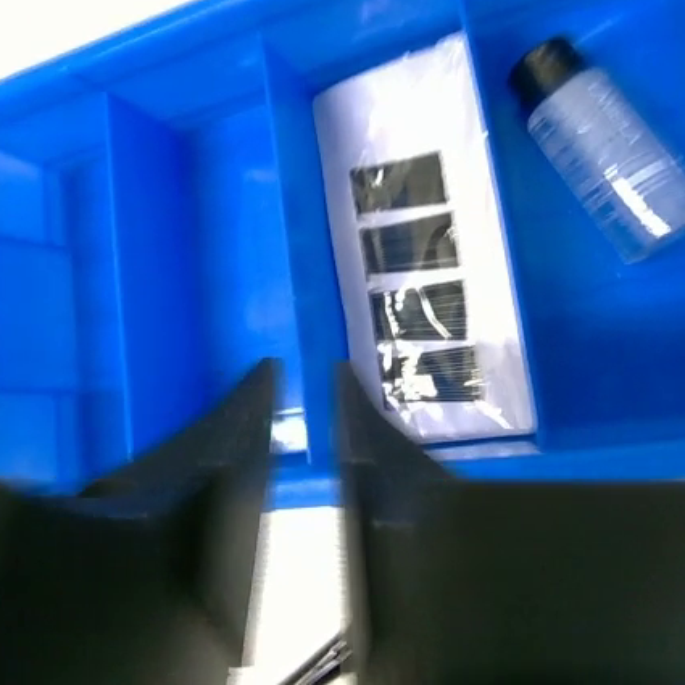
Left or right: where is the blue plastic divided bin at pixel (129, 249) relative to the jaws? Left
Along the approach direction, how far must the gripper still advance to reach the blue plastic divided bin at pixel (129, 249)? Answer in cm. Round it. About 12 cm
